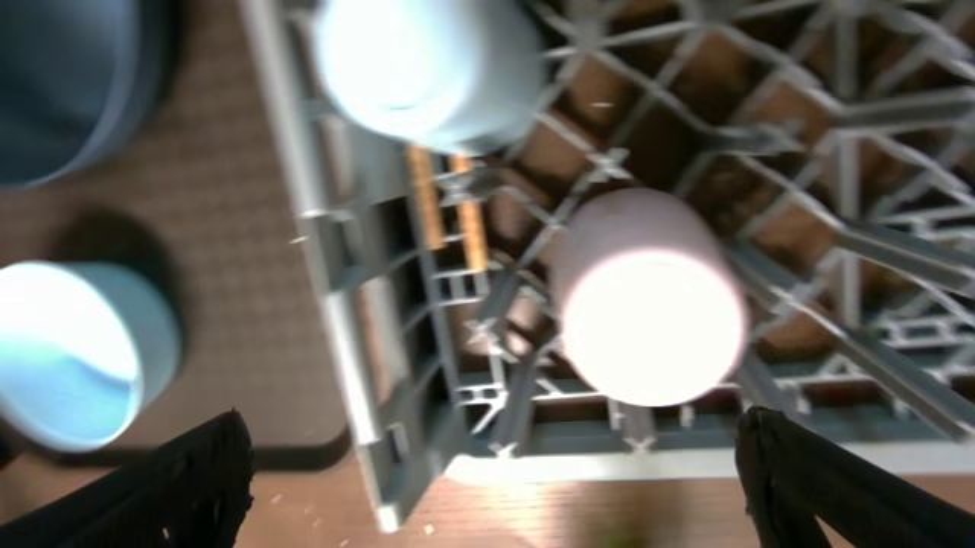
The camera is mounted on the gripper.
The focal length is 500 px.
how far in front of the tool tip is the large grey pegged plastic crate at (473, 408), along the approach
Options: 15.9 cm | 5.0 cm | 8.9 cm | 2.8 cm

15.9 cm

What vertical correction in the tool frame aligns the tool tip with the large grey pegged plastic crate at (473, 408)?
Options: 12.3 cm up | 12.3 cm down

12.3 cm down

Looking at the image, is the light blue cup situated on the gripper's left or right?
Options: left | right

left

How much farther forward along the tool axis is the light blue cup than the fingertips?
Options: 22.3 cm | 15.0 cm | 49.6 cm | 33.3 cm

22.3 cm

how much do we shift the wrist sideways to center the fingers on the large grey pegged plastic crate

0.7 cm to the left.

